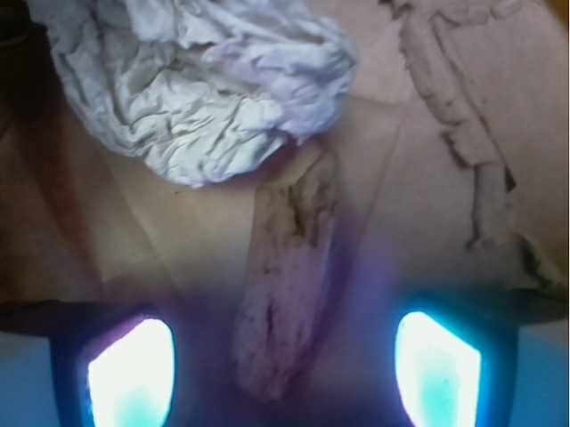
If the robot collected items in top-down order as shown in the photo, which of the wood chip located at (290, 277) or the torn paper ridge would be collected earlier?
Answer:
the torn paper ridge
Rejecting the object shown lower in the frame, which of the wood chip located at (290, 277) or the crumpled grey-white paper wad would be chosen?
Answer:
the crumpled grey-white paper wad
Turn this picture through a full turn: is the torn paper ridge then on the left or right of it?
Answer:
right
Sliding the torn paper ridge straight sideways in the image until it meets the crumpled grey-white paper wad, which direction would it travel: right or left?
Answer:
left
If the crumpled grey-white paper wad's image x-coordinate (increasing rightward) were mistakenly reported using the wood chip located at (290, 277)'s, would the value be too large or too small?
Answer:
too large
